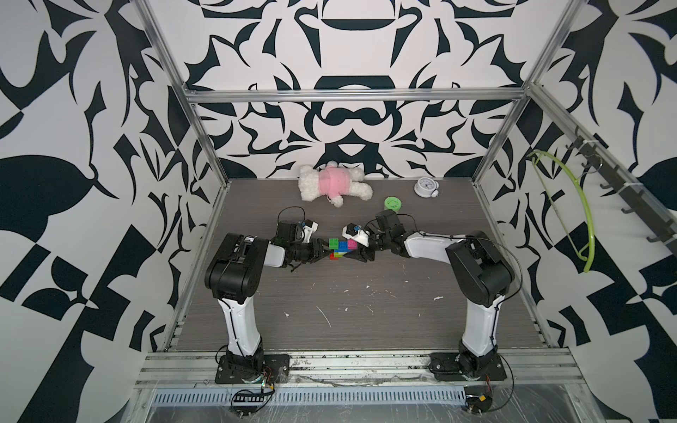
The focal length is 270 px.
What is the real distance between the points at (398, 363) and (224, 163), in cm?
104.0
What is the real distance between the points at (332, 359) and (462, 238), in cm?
51.3
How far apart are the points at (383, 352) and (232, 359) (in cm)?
41.2
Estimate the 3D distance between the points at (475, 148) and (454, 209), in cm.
28.4
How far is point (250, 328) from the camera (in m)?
0.622
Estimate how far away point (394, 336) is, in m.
0.816
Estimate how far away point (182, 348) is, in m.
0.801
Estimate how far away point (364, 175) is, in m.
1.238
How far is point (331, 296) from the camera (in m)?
0.894
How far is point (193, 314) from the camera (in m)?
0.859
